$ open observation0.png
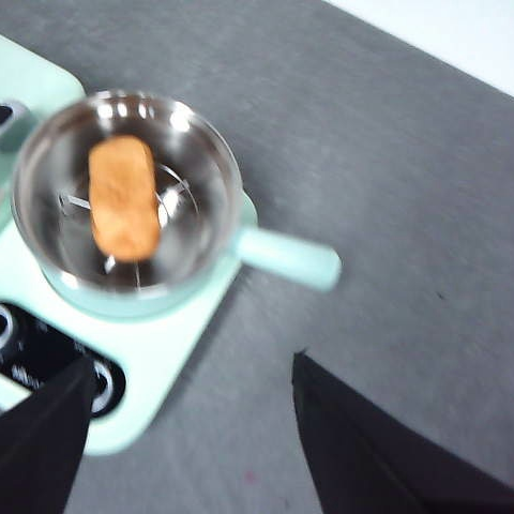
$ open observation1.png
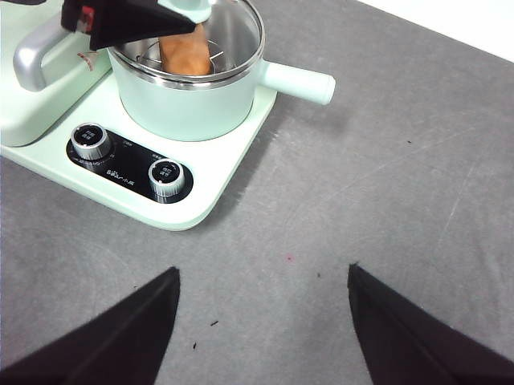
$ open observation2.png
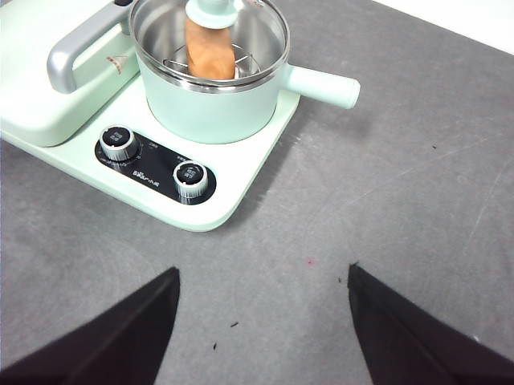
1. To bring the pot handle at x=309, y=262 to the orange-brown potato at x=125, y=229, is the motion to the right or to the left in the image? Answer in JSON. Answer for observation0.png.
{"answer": "left"}
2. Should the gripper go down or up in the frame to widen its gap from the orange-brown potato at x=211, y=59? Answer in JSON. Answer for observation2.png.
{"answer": "down"}
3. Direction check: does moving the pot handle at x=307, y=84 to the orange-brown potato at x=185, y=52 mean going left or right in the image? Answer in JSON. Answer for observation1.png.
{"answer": "left"}
